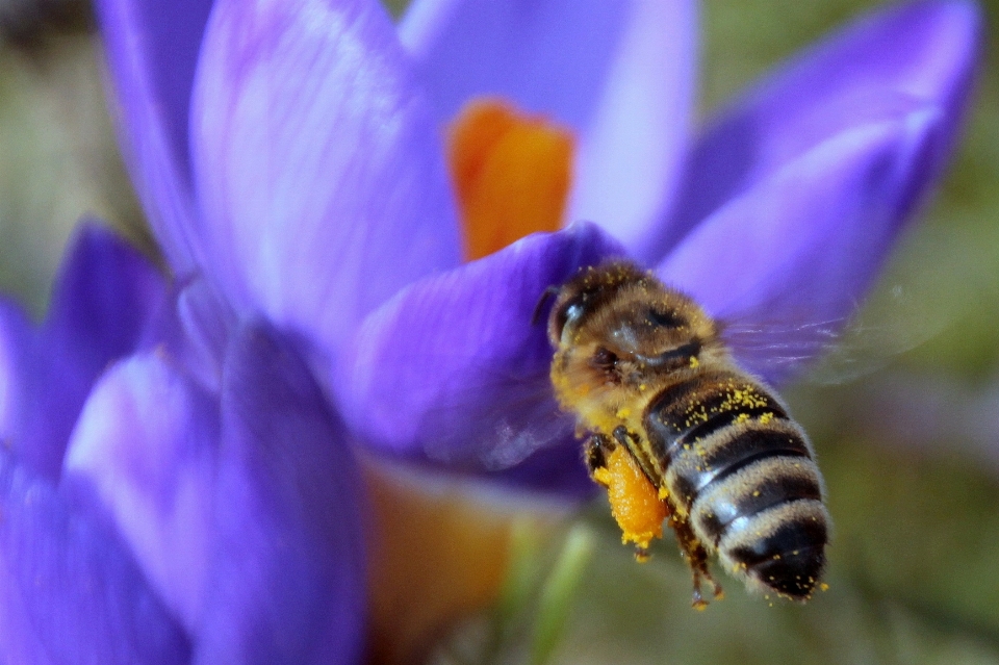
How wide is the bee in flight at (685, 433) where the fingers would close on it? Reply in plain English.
Roughly 0.6 cm.

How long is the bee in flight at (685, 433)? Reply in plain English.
I make the bee in flight at (685, 433) about 1.2 cm.

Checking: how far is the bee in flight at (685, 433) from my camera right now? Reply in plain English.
Around 5.4 cm.

